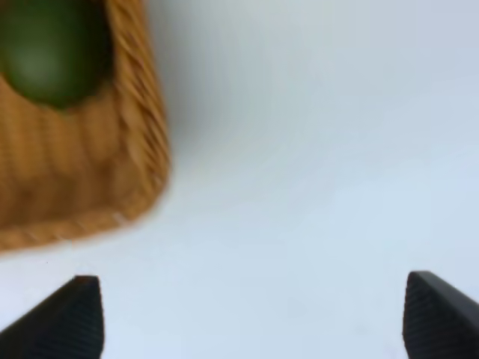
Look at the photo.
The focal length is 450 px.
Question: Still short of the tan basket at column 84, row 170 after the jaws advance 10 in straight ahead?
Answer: Nope.

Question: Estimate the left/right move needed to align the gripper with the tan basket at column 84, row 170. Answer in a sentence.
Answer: To be in line with the tan basket at column 84, row 170, the fingertips should slide 9.9 cm left.

